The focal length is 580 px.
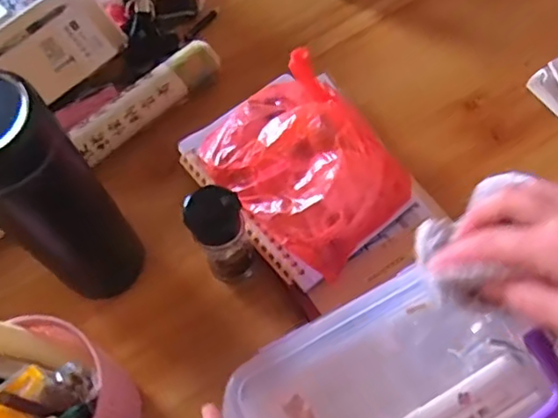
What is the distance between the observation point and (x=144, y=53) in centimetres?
60.1

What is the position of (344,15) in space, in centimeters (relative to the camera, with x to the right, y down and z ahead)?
(6.9, -20.6, 61.2)

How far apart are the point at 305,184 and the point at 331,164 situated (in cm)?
2.7

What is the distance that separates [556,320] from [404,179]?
0.21 meters

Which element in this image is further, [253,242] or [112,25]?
[112,25]

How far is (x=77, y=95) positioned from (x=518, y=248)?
0.45 m

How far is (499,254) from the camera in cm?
30.4

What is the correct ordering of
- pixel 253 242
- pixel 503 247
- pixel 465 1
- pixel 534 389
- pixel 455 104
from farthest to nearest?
pixel 465 1 → pixel 455 104 → pixel 253 242 → pixel 534 389 → pixel 503 247

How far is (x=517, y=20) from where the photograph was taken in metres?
0.59

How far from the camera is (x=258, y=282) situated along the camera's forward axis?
1.607 ft

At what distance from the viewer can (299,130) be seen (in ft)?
1.48

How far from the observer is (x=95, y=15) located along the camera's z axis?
1.886ft

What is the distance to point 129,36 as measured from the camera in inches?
23.40

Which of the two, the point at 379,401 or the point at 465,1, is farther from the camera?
the point at 465,1

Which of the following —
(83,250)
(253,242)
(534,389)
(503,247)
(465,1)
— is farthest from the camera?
(465,1)

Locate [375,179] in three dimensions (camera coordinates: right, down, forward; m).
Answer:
(0.075, -0.023, 0.443)

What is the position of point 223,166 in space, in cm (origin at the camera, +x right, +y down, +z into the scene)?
(-4.5, -3.5, 47.8)

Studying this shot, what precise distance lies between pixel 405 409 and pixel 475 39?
1.303 feet

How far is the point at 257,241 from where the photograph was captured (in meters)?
0.48

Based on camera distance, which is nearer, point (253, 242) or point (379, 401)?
point (379, 401)

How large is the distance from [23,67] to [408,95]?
367 mm

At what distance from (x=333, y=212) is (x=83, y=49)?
0.31 m

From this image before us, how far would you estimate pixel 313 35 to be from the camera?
23.66 inches
